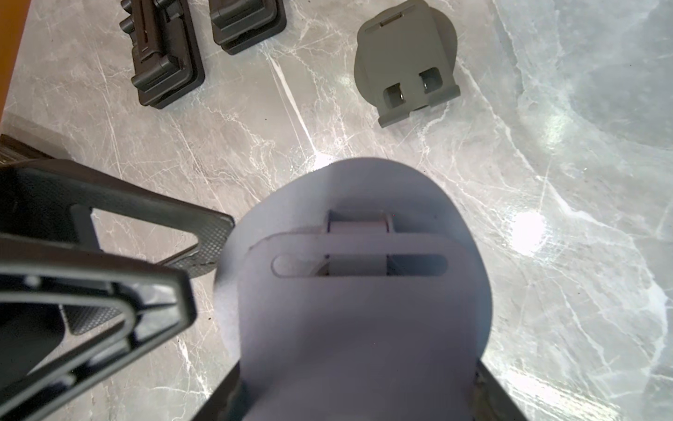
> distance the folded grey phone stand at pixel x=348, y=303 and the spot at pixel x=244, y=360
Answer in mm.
29
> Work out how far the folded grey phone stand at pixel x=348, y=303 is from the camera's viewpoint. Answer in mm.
79
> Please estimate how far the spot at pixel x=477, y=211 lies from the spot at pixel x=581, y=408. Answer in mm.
135
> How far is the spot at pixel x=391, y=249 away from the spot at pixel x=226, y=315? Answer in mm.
59
